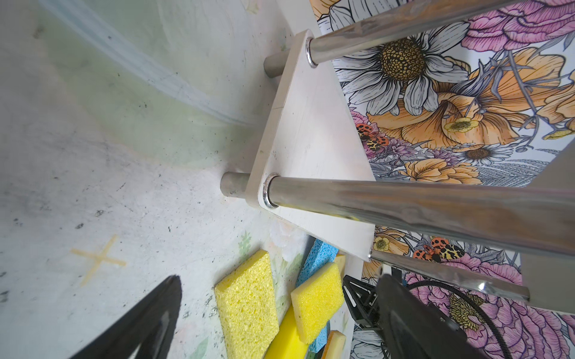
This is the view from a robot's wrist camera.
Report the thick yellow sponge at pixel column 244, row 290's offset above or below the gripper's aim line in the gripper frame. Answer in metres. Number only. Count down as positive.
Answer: 0.128
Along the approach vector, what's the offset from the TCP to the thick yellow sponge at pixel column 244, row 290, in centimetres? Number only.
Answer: 8.7
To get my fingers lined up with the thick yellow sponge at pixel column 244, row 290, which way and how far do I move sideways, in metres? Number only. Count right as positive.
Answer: -0.042
